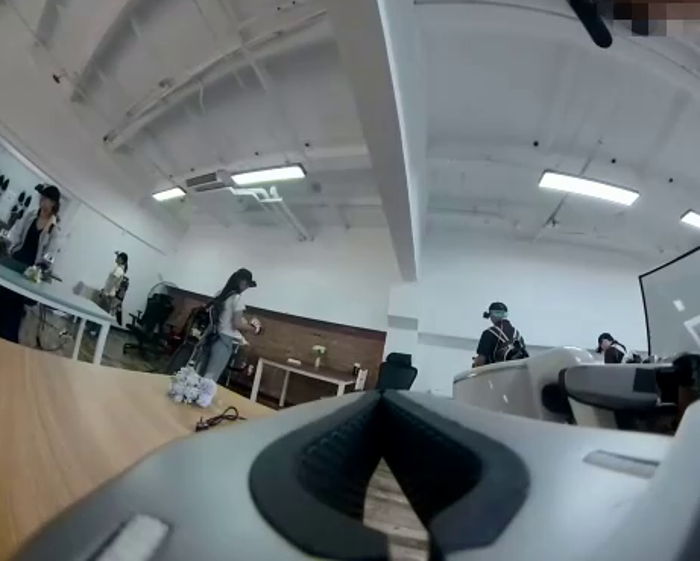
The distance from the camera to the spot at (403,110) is 1203 mm.
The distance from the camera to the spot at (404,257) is 2573 mm.
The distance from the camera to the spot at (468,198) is 2938 mm.
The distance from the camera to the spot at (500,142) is 2092 mm.
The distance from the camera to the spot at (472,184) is 2689 mm.
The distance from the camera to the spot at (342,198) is 3609 mm.
